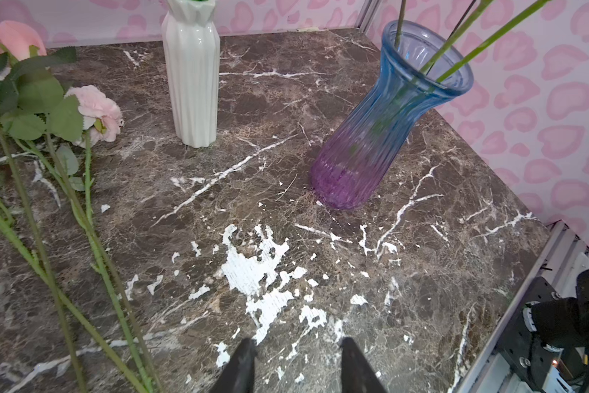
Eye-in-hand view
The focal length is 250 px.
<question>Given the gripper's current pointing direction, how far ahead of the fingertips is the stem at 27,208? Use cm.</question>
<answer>about 18.3 centimetres</answer>
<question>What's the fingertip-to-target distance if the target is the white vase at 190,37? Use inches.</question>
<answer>about 11.3 inches</answer>
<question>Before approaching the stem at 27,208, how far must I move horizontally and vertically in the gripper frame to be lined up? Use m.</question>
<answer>left: 0.298 metres, down: 0.036 metres</answer>
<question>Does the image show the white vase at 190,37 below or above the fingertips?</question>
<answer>above</answer>
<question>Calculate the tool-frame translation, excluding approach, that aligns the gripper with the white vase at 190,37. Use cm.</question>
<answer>left: 10.8 centimetres, up: 11.9 centimetres</answer>
